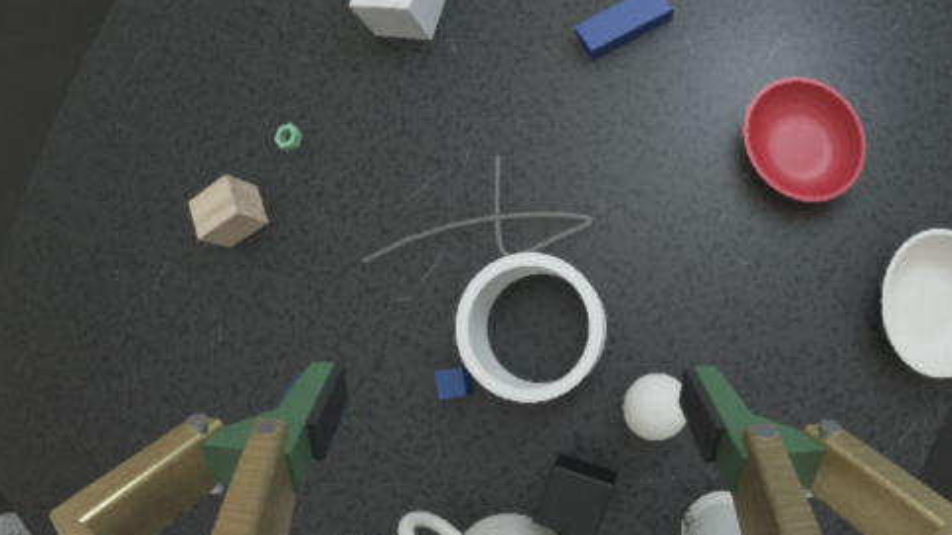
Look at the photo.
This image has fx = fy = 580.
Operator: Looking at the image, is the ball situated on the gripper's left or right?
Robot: right
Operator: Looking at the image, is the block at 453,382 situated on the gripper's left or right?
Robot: left
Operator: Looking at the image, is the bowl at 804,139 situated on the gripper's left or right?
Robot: right
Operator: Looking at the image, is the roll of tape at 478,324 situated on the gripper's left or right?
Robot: left
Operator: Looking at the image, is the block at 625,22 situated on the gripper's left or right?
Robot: right
